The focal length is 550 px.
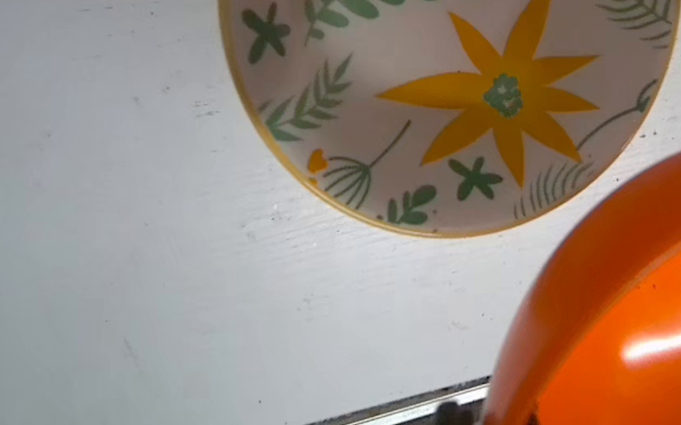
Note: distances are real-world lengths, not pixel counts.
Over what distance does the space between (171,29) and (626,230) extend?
0.200 metres

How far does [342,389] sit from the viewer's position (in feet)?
0.980

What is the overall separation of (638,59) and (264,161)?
0.158 metres

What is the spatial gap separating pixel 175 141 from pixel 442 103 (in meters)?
0.114

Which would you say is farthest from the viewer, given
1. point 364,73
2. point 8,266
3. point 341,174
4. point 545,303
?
point 8,266

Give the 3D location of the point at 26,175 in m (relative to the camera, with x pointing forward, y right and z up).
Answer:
(0.253, -0.114, 0.017)

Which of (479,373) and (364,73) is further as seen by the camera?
(479,373)

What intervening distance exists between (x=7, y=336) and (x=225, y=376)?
0.086 meters

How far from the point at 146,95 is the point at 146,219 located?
0.049 metres

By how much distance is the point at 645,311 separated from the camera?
110 mm

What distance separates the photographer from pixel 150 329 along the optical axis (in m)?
0.282

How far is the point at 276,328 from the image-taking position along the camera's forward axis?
0.929ft

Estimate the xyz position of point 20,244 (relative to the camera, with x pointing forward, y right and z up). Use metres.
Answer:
(0.265, -0.119, -0.008)

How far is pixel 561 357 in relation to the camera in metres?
0.069

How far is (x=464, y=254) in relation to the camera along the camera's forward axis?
0.886 feet

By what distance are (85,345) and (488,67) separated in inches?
8.08

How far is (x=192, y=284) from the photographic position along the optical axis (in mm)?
273

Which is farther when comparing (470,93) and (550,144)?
(470,93)

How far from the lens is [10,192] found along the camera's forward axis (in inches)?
10.07

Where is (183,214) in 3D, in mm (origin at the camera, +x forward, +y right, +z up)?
(260, -60, 2)

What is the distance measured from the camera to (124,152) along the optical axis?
0.249m

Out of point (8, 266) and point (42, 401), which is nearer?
point (8, 266)

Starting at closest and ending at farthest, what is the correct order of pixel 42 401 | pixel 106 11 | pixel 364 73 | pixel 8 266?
pixel 364 73
pixel 106 11
pixel 8 266
pixel 42 401
